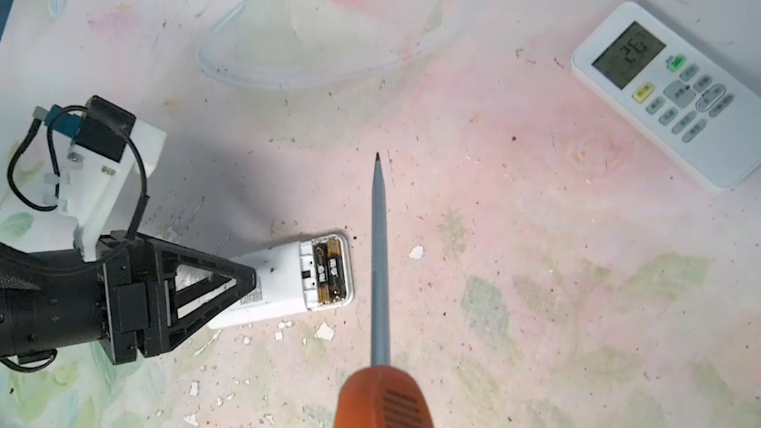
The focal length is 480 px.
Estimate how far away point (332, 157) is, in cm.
40.5
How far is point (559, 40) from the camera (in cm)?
35.6
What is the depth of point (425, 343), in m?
0.36
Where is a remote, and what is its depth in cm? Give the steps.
Location: (687, 105)
Edges: (597, 28), (759, 162)
Apparent size = sqrt((759 - 597)^2 + (162 - 28)^2) = 210 px
Actual size ≈ 12.9 cm
Distance = focal length * actual size / apparent size = 480 * 12.9 / 210 = 29.5 cm
